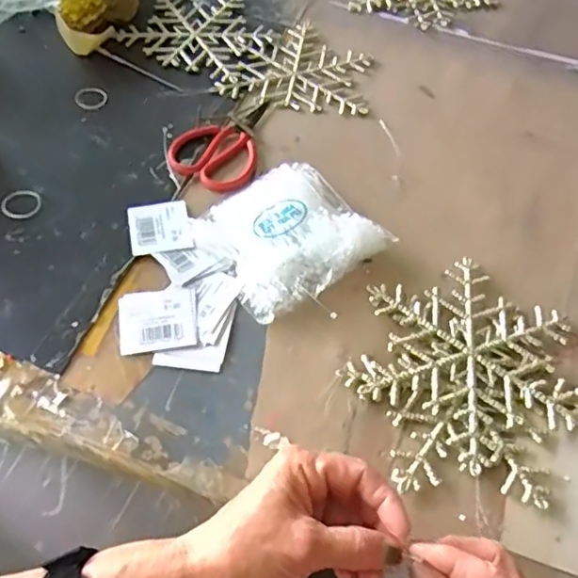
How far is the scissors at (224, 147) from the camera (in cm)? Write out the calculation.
Opposite edges: (168, 148), (266, 110)
Actual size parallel to the image plane ≈ 10.4 cm
Size in the image = √((266 − 168)² + (148 − 110)²) = 105 px
Focal length ≈ 600 px
Distance = focal length × actual size ÷ size in the image = 600 × 10.4 ÷ 105 = 59.4 cm
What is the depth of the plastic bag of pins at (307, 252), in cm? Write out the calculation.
Opposite edges: (246, 309), (379, 224)
Actual size parallel to the image plane ≈ 13.5 cm
Size in the image = √((379 − 246)² + (309 − 224)²) = 158 px
Distance = focal length × actual size ÷ size in the image = 600 × 13.5 ÷ 158 = 51.3 cm
